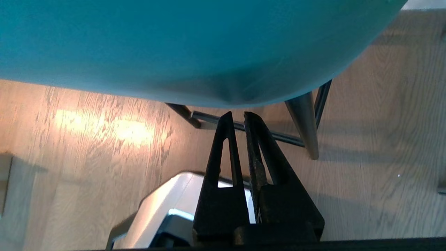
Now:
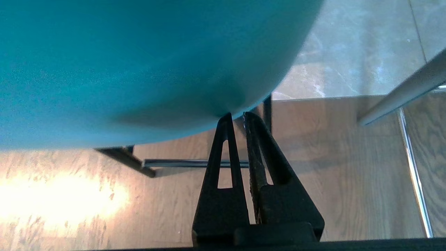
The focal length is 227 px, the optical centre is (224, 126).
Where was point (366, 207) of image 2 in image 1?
[428, 123]
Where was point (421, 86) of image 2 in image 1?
out of view
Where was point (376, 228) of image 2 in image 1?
[434, 144]
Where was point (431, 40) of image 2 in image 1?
out of view
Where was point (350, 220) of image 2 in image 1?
[405, 133]
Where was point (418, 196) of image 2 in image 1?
out of view
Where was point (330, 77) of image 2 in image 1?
out of view
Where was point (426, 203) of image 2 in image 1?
out of view
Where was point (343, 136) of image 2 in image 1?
[418, 51]
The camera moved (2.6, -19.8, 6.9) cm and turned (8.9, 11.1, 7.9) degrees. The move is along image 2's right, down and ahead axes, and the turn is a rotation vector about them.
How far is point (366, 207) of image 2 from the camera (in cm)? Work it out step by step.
In image 1: (428, 123)
Lens distortion: small
With the camera's turn undone = (428, 123) rotated by (-8.9, -11.1, -7.9) degrees = (360, 135)
Parallax in y = 135 - 207 = -72 px
Pixels from centre = 135 - 126 = 9 px
Depth = (focal length × move down - pixels from centre × move ahead) / parallax = (227 × (-19.8) - 9 × 6.9) / (-72) = (-4494.6 - 62.1) / (-72) = -4556.7 / (-72) = 63.3 cm
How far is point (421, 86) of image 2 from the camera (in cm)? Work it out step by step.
In image 1: out of view, so can't triangulate
Depth by eye ≈ 42.0 cm
